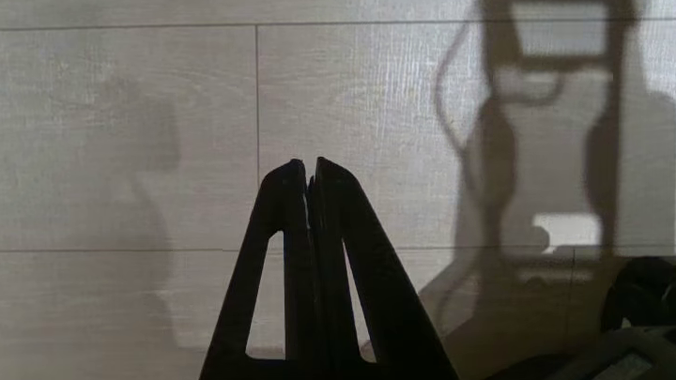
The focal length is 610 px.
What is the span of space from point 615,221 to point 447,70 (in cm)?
20.0

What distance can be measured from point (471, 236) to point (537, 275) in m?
0.070

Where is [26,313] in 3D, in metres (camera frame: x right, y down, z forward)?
(-0.285, 0.114, 0.529)

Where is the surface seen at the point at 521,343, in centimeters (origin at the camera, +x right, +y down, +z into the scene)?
(16.5, 14.0, 58.3)

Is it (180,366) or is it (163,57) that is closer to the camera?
(163,57)

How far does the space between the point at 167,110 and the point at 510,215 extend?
0.309 meters

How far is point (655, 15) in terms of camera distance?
0.533 metres

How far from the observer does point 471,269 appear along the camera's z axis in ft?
1.849

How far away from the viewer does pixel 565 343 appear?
1.927ft

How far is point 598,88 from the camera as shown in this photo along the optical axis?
0.542 m

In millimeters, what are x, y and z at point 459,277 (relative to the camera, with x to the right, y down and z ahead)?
(106, 78, 564)

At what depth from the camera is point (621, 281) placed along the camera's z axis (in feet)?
1.845

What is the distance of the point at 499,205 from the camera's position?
1.820 ft

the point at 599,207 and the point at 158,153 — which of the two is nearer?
the point at 158,153

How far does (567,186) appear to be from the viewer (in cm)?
55.7

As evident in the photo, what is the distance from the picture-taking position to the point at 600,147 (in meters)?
0.552

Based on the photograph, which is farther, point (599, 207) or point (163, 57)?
point (599, 207)

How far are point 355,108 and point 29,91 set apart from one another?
0.276 m

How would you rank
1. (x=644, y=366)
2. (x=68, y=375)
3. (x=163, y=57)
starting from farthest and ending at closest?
1. (x=68, y=375)
2. (x=163, y=57)
3. (x=644, y=366)

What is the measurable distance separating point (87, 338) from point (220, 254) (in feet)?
0.488

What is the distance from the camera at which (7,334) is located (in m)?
0.531

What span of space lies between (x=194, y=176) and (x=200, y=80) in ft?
0.270

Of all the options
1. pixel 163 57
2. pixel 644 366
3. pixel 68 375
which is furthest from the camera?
pixel 68 375
